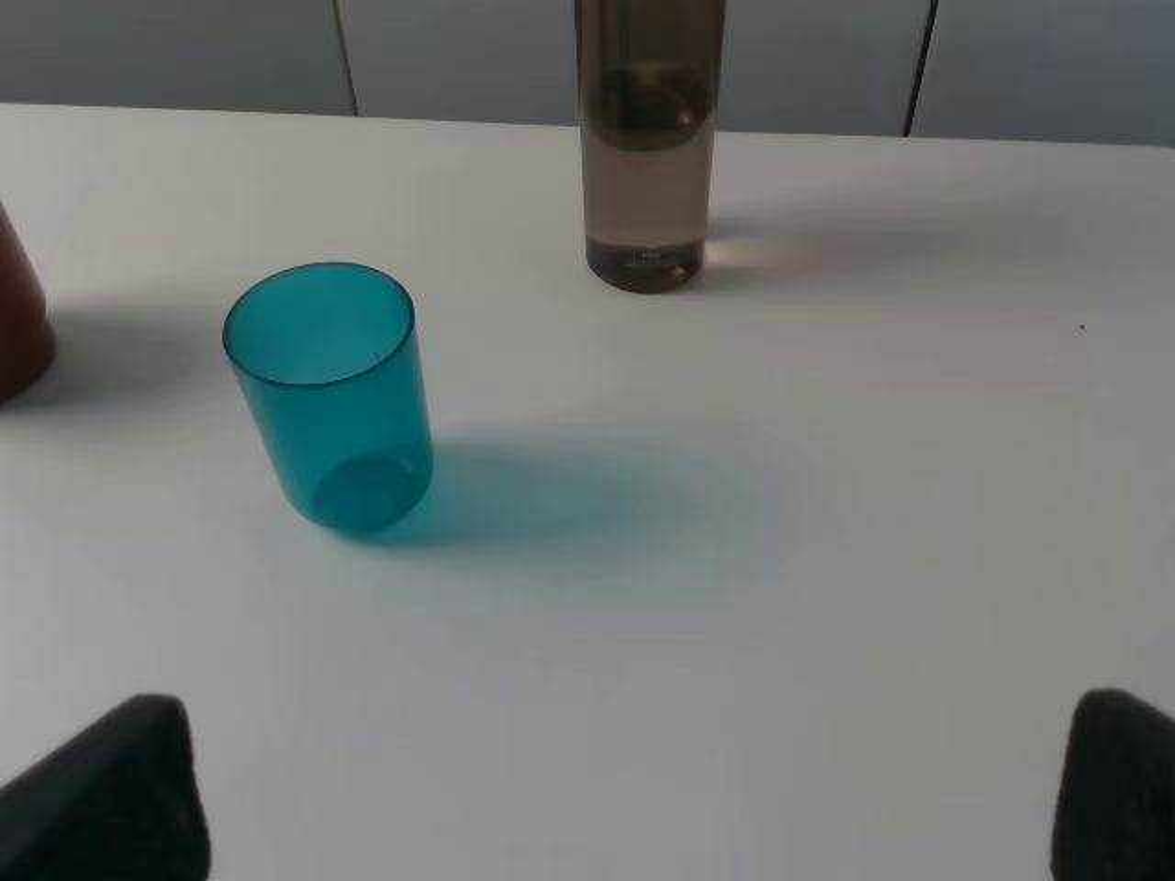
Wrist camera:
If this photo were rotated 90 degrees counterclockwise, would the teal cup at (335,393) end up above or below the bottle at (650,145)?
below
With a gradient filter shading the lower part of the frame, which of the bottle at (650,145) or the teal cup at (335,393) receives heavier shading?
the teal cup
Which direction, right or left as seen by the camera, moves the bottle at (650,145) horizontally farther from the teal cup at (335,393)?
right
